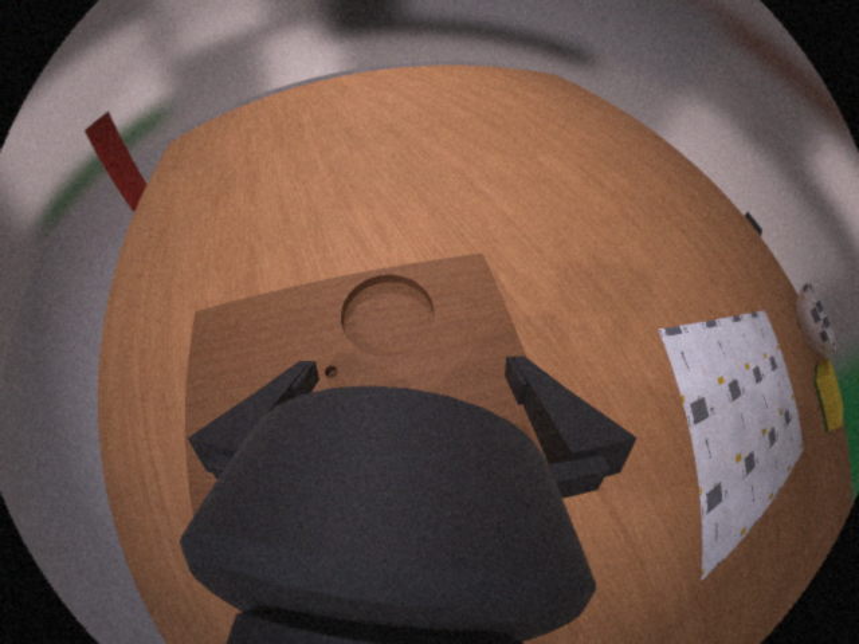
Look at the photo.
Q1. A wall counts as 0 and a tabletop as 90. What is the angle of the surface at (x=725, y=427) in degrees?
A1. 90°

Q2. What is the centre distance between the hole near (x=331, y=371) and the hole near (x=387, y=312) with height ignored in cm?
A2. 4 cm

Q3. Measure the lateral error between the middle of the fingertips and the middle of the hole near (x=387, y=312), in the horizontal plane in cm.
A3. 4 cm

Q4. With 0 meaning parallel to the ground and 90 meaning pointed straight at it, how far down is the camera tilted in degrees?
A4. 62°

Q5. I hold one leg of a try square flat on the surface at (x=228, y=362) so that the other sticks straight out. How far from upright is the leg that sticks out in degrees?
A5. 0°

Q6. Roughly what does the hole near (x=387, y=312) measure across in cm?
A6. 5 cm

